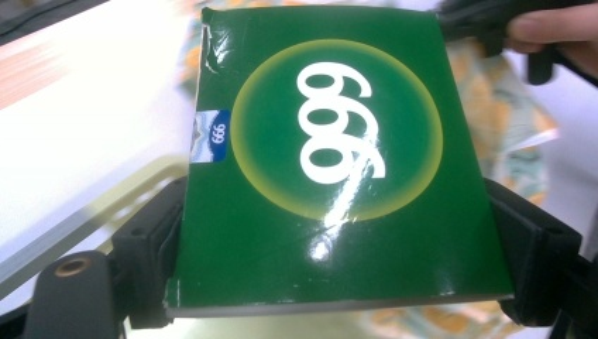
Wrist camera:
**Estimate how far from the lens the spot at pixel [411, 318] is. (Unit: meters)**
0.250

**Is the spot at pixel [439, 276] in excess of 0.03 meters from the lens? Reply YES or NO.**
YES

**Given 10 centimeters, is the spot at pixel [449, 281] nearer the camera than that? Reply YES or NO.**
YES

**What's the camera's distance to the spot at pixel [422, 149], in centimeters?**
7.2

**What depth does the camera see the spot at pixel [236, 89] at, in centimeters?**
8.0

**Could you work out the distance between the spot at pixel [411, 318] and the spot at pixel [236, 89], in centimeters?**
24.7

